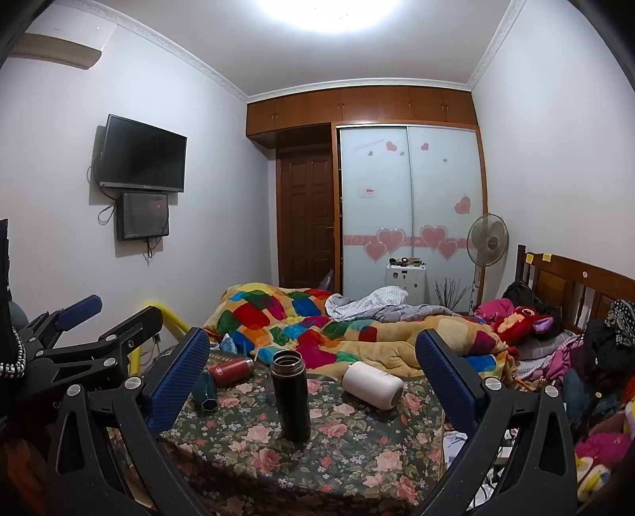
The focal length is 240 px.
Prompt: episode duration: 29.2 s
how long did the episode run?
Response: 29.2 s

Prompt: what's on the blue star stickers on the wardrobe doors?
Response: No blue stars, they're pink hearts

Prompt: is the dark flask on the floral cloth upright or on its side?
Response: It's standing upright.

Prompt: distance camera the spot at (396, 150)
(in m)
Response: Close to 2.18 m.

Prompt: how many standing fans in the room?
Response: Just one

Prompt: Need depth of the spot near (206, 391) from the camera. (in m)
Response: I'd say 0.50 m.

